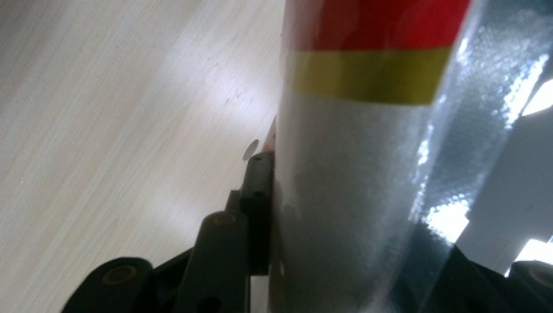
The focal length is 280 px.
Can you see whether the point at 181,184 or the point at 251,121 is farther from the camera? Answer: Of the pair the point at 181,184 and the point at 251,121, the one farther out is the point at 251,121.
Distance from camera to the point at 41,140: does it exceed 40cm? (yes/no) Answer: No
As seen in the photo, which lies farther from the camera: the point at 94,238 or the point at 17,223? Answer: Out of the point at 94,238 and the point at 17,223, the one further from the camera is the point at 94,238.
Work out how far the point at 251,121 is from the point at 94,238. Answer: The real-world distance between the point at 251,121 and the point at 94,238 is approximately 27.4cm.
What distance separates the point at 166,42 from the camera? Answer: The point at 166,42 is at a depth of 21.8cm.
distance from camera to the point at 137,196? Answer: Measured from the camera, the point at 137,196 is 31.5cm away.
Tell me the distance between the point at 181,184 and the point at 17,223. Answer: The distance from the point at 181,184 to the point at 17,223 is 20.2cm.
